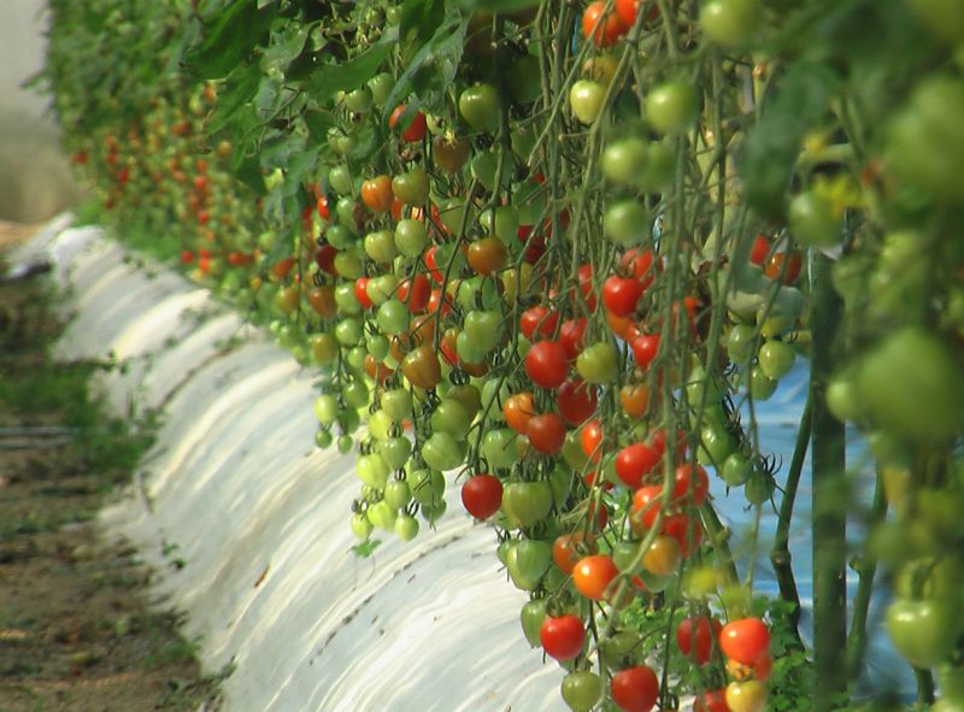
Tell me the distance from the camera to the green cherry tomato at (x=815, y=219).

93.3 centimetres

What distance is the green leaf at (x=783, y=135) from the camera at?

86.6 centimetres

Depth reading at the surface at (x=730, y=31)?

92.3 centimetres

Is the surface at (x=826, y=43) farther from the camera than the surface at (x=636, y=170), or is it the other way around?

The surface at (x=636, y=170)

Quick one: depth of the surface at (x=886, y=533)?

83.8 centimetres

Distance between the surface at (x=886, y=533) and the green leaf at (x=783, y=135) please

17.0 centimetres

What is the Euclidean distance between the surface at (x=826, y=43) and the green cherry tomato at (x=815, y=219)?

13.8 centimetres

